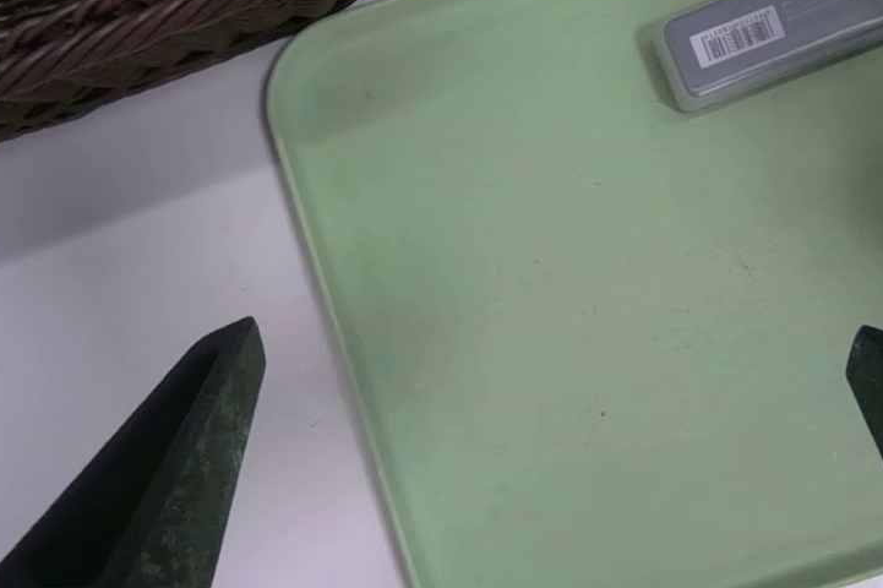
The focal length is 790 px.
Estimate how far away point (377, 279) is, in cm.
31.7
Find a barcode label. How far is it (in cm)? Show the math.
Location: (752, 31)
Endpoints: (695, 54), (780, 20)
Size in the image = √((780 − 695)² + (54 − 20)²) = 92 px
Real size ≈ 3.4 cm
Depth = focal length × real size ÷ size in the image = 790 × 3.4 ÷ 92 = 29.2 cm
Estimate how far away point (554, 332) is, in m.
0.311
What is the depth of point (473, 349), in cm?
31.3
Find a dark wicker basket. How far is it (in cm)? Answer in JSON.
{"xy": [60, 31], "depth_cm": 22.8}
